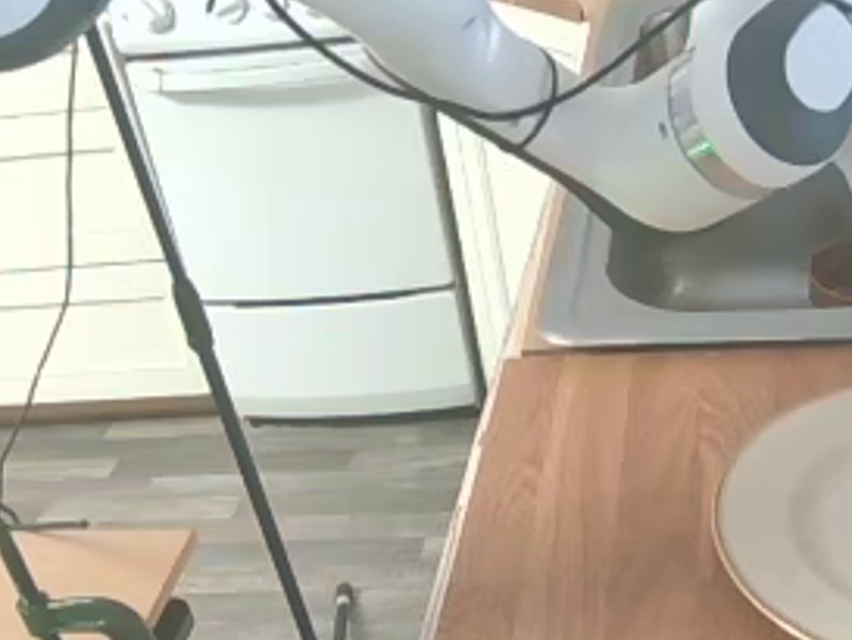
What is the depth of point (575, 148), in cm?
70.6
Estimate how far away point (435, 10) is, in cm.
56.1
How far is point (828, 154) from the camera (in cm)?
65.7
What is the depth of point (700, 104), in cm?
65.4
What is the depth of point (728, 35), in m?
0.649
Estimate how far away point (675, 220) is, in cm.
71.8
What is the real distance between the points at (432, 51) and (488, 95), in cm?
7.1
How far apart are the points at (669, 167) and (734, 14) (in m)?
0.090
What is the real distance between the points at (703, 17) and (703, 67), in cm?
3.9
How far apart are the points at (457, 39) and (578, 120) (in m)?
0.132
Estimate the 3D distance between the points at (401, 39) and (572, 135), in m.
0.148
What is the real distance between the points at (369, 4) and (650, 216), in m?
0.231
